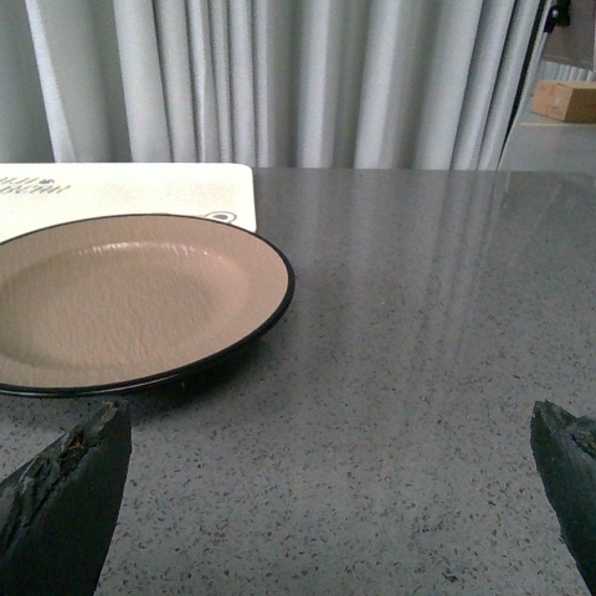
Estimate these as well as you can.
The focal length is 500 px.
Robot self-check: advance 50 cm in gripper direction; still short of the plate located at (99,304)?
Nope.

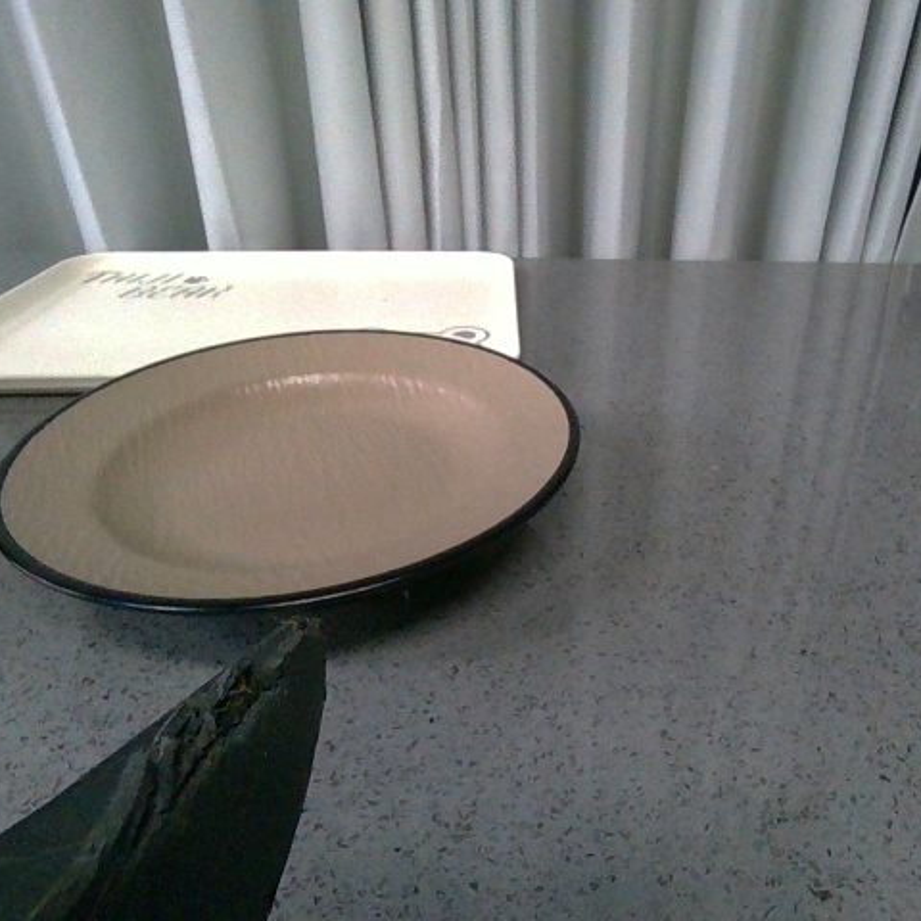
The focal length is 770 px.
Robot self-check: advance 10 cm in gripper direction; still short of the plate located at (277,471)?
Yep.

